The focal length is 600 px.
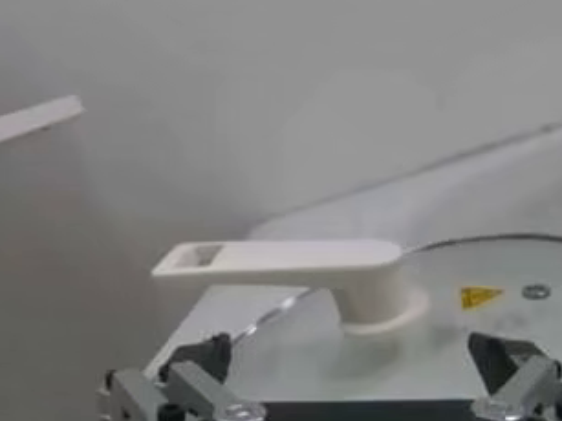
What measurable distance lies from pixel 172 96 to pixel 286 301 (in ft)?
1.22

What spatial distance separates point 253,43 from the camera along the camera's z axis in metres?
0.71

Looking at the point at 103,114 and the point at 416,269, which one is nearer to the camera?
the point at 416,269

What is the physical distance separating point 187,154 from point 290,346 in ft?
1.40

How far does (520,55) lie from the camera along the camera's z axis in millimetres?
639

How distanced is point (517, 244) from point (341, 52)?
14.00 inches

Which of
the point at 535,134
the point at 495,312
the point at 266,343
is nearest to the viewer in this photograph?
the point at 495,312

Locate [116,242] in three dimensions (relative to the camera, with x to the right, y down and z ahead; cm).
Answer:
(-22.6, 4.4, 85.0)

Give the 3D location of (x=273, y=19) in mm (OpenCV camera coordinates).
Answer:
(-7, -222, 697)

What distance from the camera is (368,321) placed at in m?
0.33

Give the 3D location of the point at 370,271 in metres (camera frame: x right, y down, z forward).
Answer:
(0.047, 0.032, 0.313)

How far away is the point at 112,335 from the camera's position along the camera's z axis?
0.90m

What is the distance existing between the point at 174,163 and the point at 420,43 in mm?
343

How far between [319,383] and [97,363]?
667mm

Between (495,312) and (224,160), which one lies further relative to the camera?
(224,160)

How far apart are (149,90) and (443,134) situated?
0.37m

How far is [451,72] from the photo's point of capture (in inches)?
26.12

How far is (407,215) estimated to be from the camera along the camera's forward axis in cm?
57.8

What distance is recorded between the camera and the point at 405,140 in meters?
0.70

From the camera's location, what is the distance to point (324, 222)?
2.197ft

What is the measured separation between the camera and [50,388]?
969 millimetres

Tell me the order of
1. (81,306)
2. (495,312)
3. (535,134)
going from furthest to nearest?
1. (81,306)
2. (535,134)
3. (495,312)

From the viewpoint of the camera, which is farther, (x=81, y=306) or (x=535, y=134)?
(x=81, y=306)
